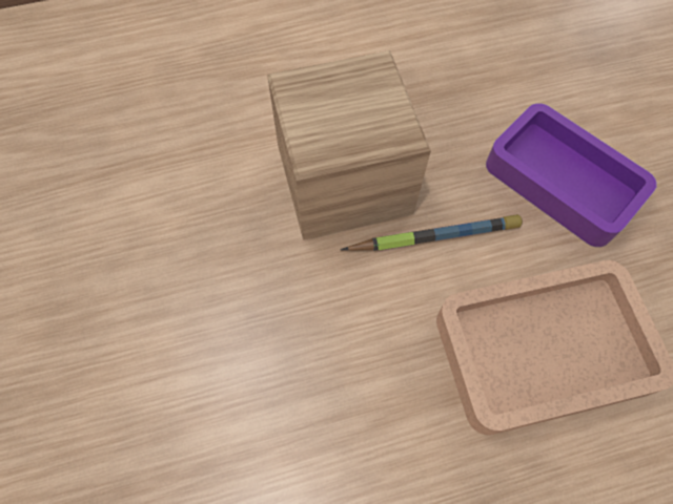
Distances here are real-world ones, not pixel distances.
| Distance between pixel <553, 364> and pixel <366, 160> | 12.4 cm |
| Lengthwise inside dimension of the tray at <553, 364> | 7.8 cm |
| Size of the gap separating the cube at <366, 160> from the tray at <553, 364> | 5.1 cm |
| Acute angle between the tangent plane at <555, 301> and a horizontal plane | 0° |
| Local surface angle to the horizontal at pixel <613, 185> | 1° |
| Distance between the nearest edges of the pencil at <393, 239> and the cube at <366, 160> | 0.9 cm |
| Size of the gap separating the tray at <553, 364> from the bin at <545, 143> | 1.4 cm |
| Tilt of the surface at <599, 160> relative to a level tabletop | 89° |
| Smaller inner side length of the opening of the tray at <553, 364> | 4.8 cm |
